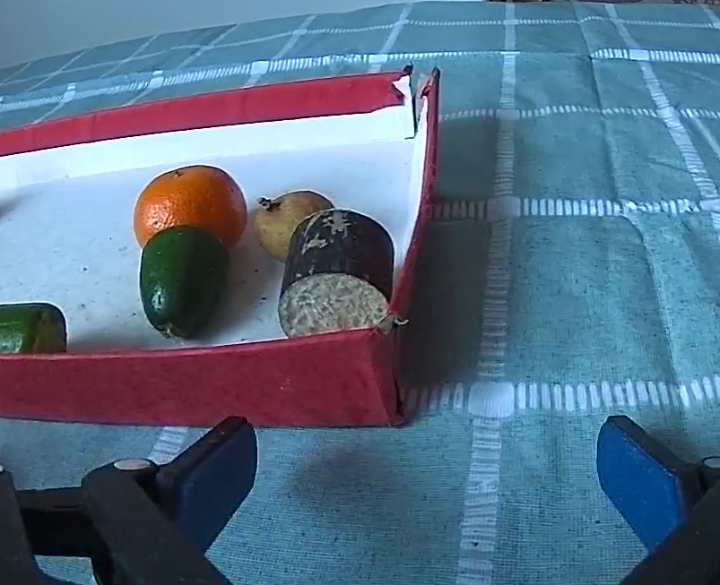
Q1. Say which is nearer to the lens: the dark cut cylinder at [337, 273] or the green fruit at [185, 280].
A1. The dark cut cylinder sits closer.

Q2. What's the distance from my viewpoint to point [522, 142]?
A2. I'd say 13 in.

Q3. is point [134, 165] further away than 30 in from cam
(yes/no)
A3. No

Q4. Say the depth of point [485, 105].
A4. Around 14 in.

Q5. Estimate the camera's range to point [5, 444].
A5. Approximately 8 in.

